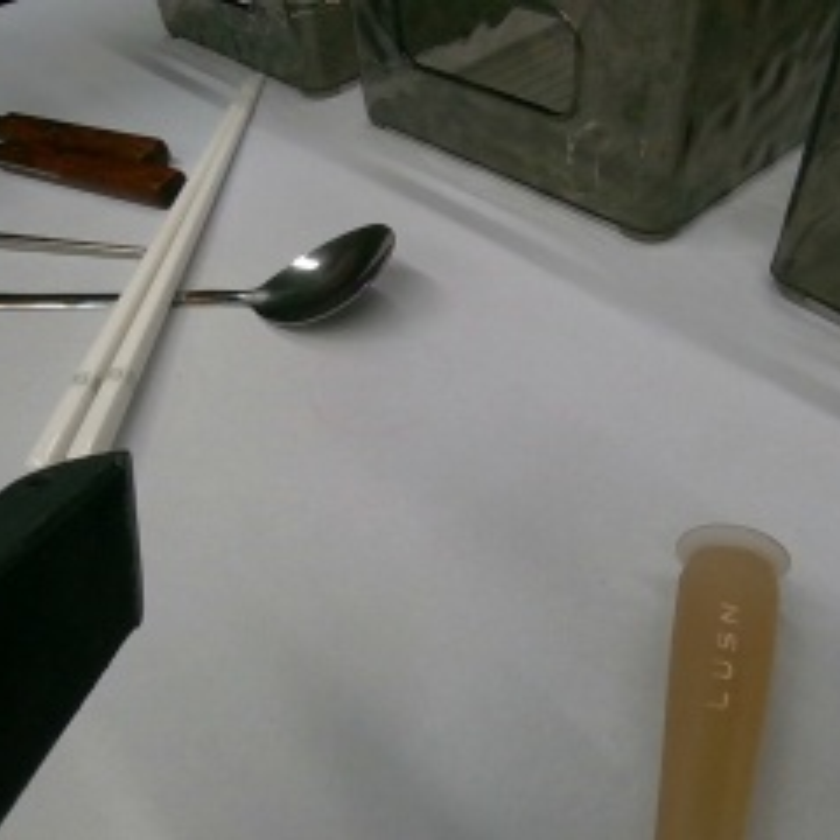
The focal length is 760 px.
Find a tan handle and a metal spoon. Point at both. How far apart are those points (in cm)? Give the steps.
Tan handle: at (726, 631), depth ≈ 13.3 cm
Metal spoon: at (306, 292), depth ≈ 22.2 cm
Gap across the image ≈ 11.4 cm
Depth gap = 22.2 − 13.3 = 8.9 cm
Distance = √(gap across the image² + depth gap²) = √(11.4² + 8.9²) = 14.5 cm
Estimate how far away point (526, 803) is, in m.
0.131
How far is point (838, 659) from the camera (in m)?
0.141
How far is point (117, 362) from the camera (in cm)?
21.8
